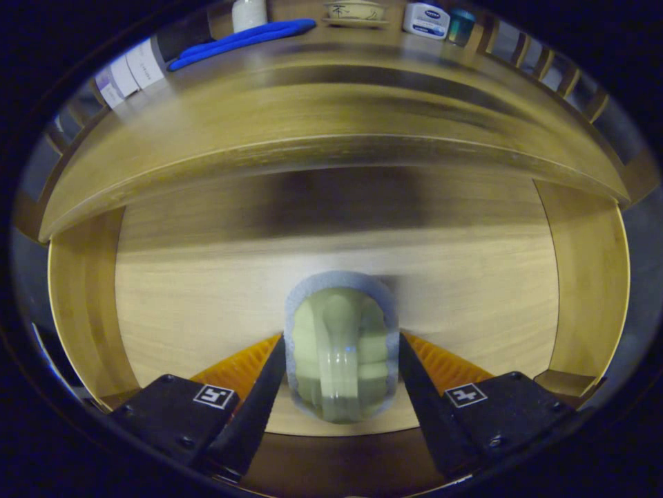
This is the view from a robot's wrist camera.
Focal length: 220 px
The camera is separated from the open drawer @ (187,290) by 144 millimeters.
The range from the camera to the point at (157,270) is 149 millimeters.
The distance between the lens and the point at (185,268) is 149 millimeters.
